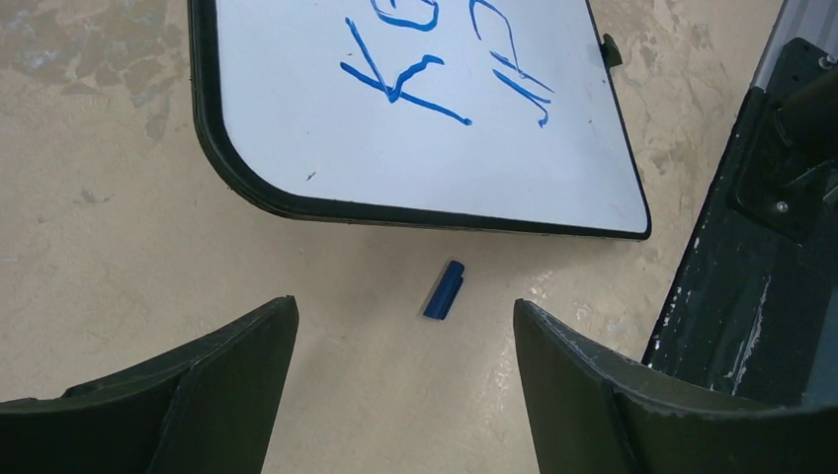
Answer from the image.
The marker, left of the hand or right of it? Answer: Pretty sure it's right.
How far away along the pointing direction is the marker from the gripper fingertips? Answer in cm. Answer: Roughly 7.1 centimeters.
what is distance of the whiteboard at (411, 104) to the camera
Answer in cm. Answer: Roughly 15.7 centimeters from the viewpoint.
